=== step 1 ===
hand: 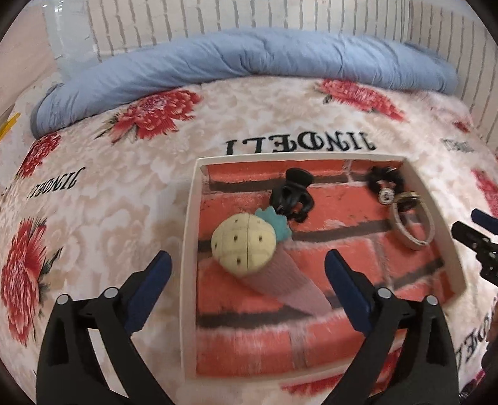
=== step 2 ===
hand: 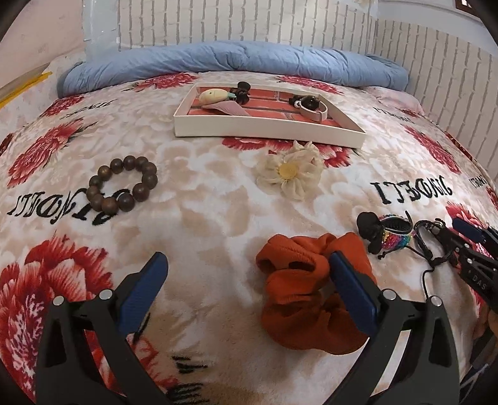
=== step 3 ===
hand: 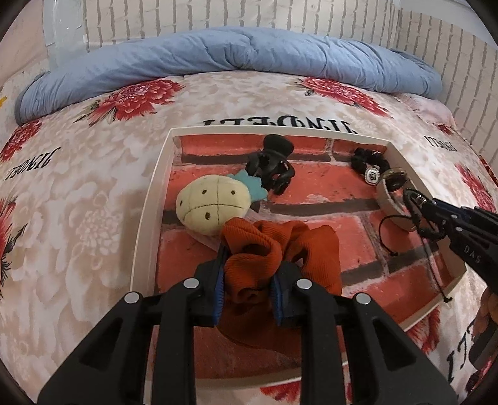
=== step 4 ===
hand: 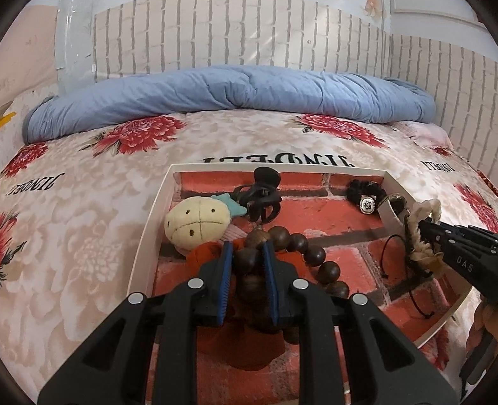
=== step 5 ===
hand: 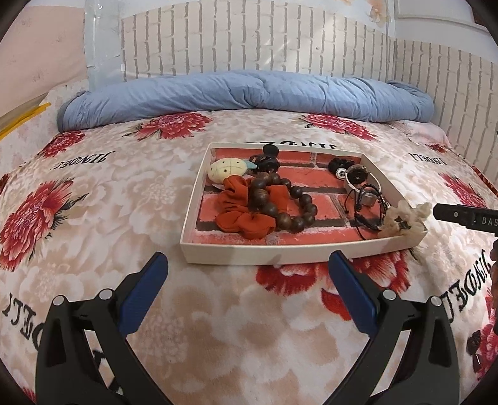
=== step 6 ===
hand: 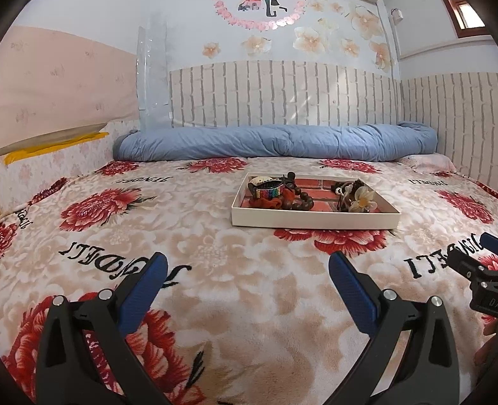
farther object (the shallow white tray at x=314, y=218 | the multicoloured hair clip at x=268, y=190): The multicoloured hair clip
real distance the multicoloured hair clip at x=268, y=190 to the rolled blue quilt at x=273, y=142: 594 mm
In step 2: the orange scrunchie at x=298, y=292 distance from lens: 98 mm
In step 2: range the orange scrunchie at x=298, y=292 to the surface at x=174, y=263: 96 mm
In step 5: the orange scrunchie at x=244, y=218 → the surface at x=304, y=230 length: 80 mm
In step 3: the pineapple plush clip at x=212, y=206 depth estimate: 130 mm
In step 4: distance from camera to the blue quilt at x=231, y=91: 535 mm
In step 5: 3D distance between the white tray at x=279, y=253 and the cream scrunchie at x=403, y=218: 146 mm
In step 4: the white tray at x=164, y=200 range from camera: 192 mm
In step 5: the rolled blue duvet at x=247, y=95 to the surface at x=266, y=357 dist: 756 mm
